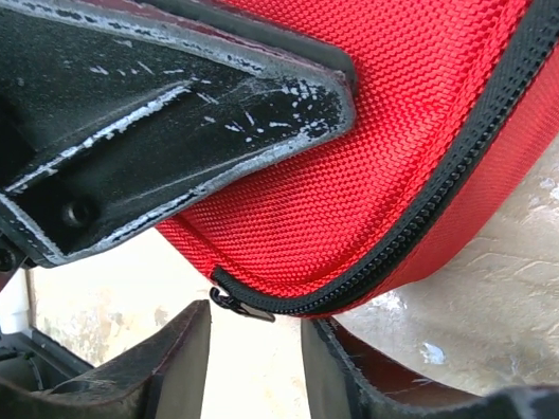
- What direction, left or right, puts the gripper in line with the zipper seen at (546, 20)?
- That's right.
